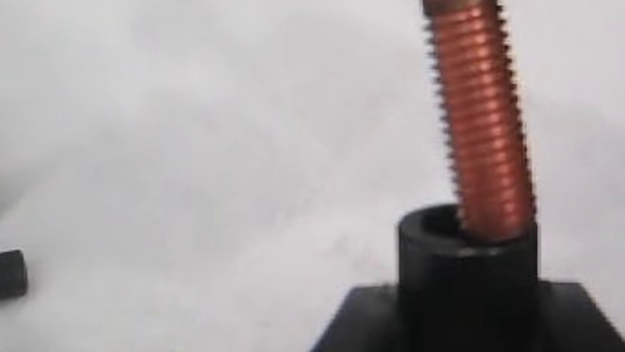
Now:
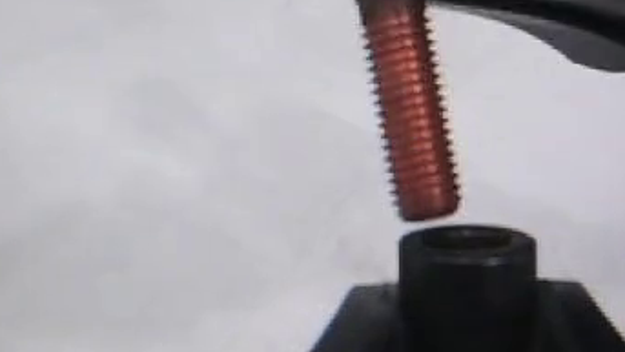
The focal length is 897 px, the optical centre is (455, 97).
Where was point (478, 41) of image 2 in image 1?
out of view
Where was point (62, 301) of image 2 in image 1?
[103, 205]
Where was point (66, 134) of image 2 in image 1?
[95, 35]
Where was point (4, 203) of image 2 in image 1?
[37, 106]
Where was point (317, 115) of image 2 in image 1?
[348, 14]
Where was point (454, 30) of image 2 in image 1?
out of view
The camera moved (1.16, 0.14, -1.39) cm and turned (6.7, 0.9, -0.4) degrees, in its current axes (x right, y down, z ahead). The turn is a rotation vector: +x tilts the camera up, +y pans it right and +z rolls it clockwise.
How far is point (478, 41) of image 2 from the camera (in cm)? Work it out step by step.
Same point in image 1: out of view, so can't triangulate
Depth by eye: about 63.9 cm
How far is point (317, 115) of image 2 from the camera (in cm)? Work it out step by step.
Same point in image 1: (348, 14)
Lens distortion: small
With the camera's turn undone = (348, 14) rotated by (-6.7, -0.9, 0.4) degrees = (334, 118)
Shift in x = 334 - 317 = 17 px
Pixels from centre = 334 - 455 = -121 px
Depth = (focal length * move right - pixels from centre * move ahead) / shift = (897 * 1.16 - (-121) * (-1.39)) / 17 = (1040.52 - 168.19) / 17 = 872.33 / 17 = 51.3 cm
